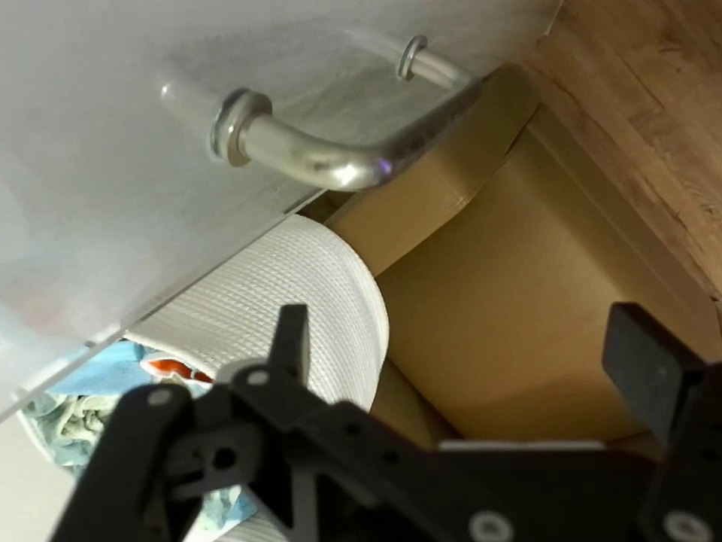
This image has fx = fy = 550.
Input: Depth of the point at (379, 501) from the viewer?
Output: 7.9 centimetres.
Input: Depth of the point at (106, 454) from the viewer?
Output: 9.1 centimetres.
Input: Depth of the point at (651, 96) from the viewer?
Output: 121.3 centimetres.
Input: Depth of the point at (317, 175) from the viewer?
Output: 22.1 centimetres.
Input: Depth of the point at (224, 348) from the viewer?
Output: 52.3 centimetres.
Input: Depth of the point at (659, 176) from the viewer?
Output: 128.8 centimetres.
